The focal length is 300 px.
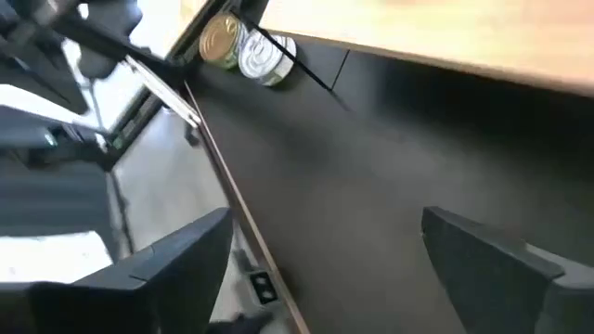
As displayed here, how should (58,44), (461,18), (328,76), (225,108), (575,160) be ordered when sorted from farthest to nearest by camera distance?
(225,108)
(328,76)
(58,44)
(575,160)
(461,18)

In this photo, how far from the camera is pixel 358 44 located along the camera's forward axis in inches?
8.65

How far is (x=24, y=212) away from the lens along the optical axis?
1657 millimetres

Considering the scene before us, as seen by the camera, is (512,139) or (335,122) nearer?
(512,139)

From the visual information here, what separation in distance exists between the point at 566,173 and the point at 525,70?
0.15m

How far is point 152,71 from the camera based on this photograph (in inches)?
20.58

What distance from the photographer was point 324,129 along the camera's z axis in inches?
15.59

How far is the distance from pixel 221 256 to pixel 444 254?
6.8cm

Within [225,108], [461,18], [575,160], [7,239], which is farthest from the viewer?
[7,239]

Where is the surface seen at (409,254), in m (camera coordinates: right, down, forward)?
(0.111, 0.091, 0.313)

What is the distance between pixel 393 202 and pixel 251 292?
0.19 m

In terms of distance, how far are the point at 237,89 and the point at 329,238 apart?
11.57 inches

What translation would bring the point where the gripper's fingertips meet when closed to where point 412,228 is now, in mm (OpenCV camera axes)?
(105, 46, 207)

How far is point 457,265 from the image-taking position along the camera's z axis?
8.6 cm

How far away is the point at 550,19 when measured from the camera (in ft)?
0.52

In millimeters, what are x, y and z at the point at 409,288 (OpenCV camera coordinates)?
(109, 124, 307)

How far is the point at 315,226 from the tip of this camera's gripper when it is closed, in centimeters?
27.4

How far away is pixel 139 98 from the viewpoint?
0.60 m

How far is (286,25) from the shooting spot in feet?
0.86

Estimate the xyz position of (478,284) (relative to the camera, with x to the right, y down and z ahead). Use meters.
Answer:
(0.045, 0.030, 0.077)

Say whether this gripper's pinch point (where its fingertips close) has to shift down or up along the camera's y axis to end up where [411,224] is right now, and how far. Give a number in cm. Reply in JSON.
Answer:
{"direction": "down", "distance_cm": 4.1}

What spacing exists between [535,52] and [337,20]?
13.3 centimetres

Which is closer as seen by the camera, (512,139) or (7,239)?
(512,139)

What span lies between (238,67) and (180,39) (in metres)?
0.16

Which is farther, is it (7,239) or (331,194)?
(7,239)

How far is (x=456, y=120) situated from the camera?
0.31 meters

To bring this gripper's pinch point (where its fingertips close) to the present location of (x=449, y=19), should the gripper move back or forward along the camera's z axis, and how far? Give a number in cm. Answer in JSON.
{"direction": "forward", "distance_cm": 7.9}
